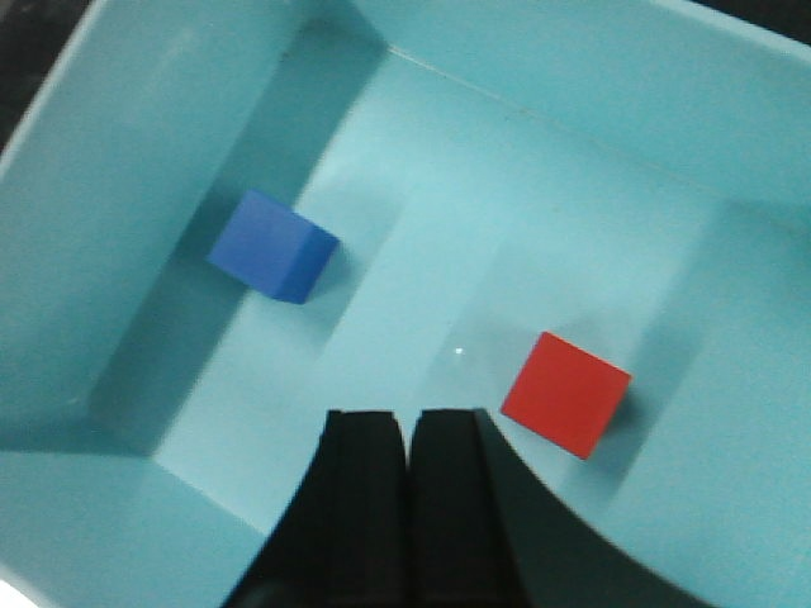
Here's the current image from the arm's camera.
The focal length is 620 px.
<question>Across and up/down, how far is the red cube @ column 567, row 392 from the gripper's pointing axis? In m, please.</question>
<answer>You'd move 0.060 m to the right and 0.048 m down.</answer>
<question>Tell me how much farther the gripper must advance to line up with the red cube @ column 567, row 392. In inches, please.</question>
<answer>About 3.8 in along the axis.</answer>
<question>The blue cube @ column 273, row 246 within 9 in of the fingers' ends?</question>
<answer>Yes</answer>
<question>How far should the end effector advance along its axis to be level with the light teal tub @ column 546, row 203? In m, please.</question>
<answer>Close to 0.179 m.</answer>
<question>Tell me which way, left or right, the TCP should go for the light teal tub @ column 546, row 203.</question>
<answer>I'd say right.</answer>
